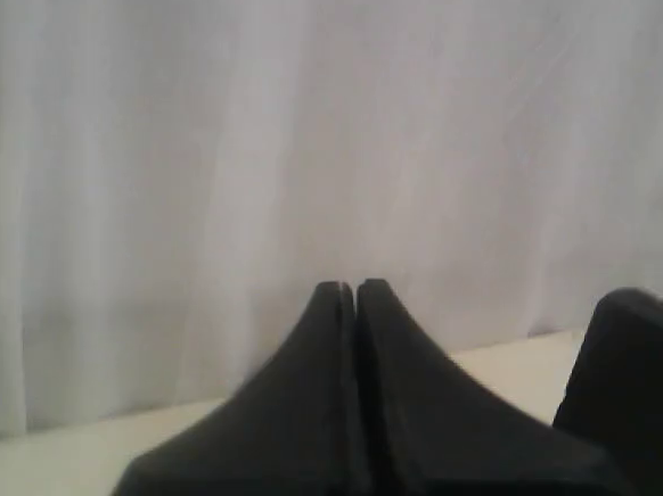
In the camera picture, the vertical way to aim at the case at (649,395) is down.
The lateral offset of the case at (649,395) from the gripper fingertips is 22 cm right.
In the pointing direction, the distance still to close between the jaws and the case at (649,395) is 24 cm.
